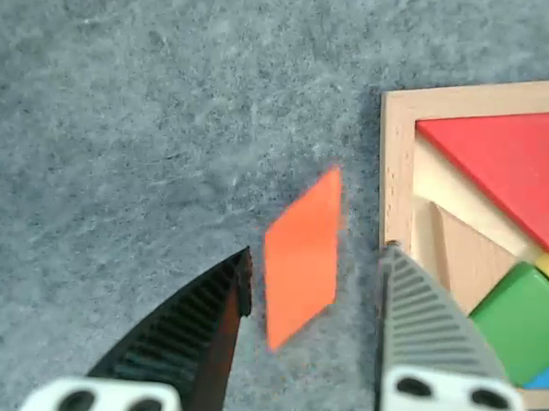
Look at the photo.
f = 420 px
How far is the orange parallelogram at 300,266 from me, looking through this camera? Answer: The orange parallelogram at 300,266 sits about 15.4 centimeters away.
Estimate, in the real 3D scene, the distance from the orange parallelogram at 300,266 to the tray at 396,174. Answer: Estimated: 4.8 centimeters.
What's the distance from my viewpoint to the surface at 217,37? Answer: 13.8 centimeters or so.
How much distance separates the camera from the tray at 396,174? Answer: Roughly 13.9 centimeters.
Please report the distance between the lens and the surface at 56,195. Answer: About 15.5 centimeters from the camera.
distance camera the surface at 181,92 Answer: Approximately 14.3 centimeters.
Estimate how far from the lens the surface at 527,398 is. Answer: Estimated at 15.8 centimeters.
